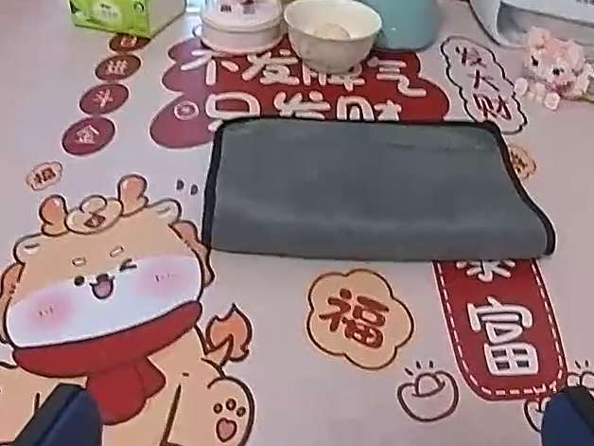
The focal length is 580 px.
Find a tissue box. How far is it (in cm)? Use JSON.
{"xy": [125, 1], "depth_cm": 66.8}
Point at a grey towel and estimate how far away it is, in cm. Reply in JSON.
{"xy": [375, 188], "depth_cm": 51.4}
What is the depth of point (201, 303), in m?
0.43
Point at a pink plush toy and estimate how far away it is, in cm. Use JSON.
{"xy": [555, 65], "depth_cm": 63.9}
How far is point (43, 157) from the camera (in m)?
0.53
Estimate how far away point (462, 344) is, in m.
0.42
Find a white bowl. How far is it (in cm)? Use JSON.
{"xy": [333, 29], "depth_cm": 66.5}
